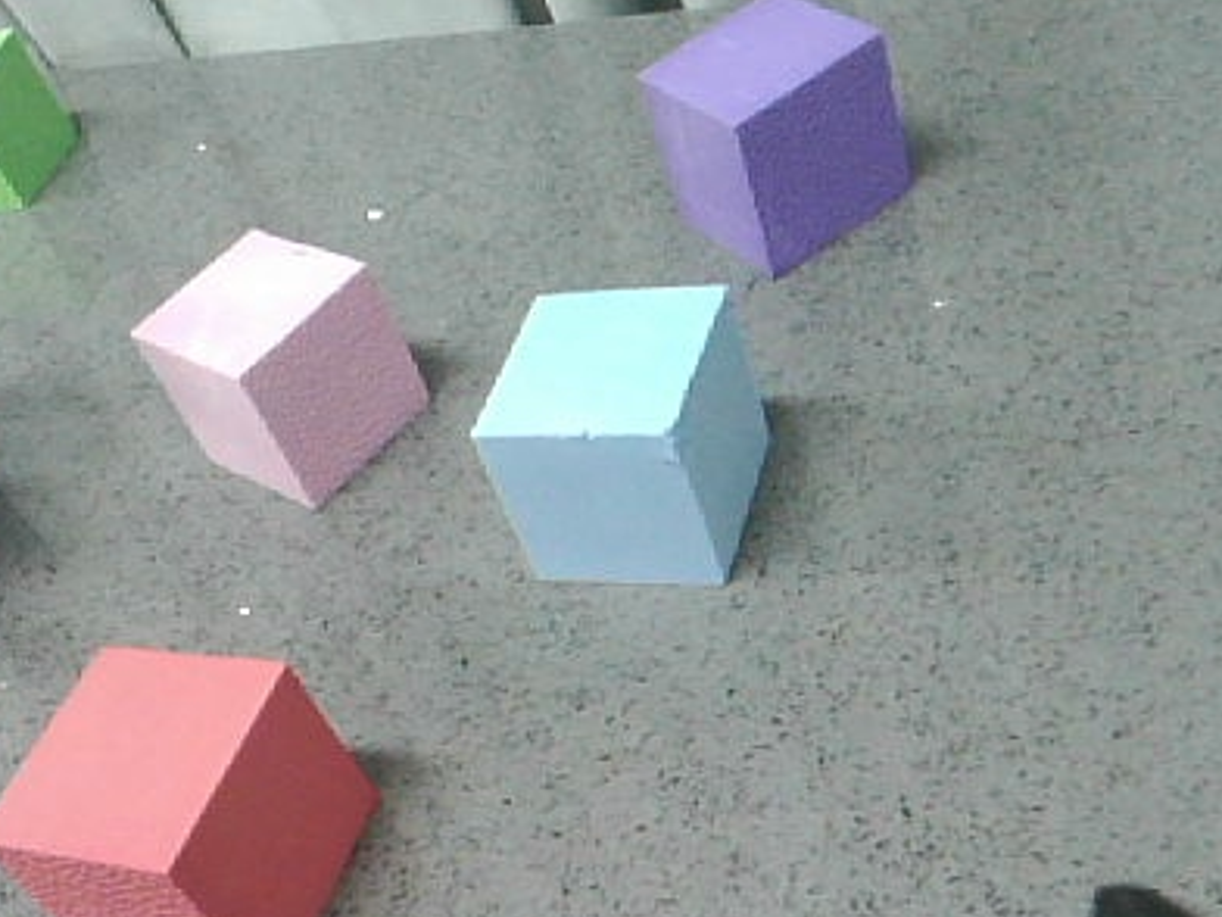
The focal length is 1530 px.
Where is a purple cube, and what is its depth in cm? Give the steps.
Position in the image: (774, 107)
Edges: (718, 22), (850, 230)
Span in the image = √((850 - 718)² + (230 - 22)²) = 246 px
Actual span ≈ 8.3 cm
Depth = focal length × actual span / span in the image = 1530 × 8.3 / 246 = 51.6 cm
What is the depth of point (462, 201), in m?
0.619
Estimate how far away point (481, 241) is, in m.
0.595
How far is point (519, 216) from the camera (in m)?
0.599
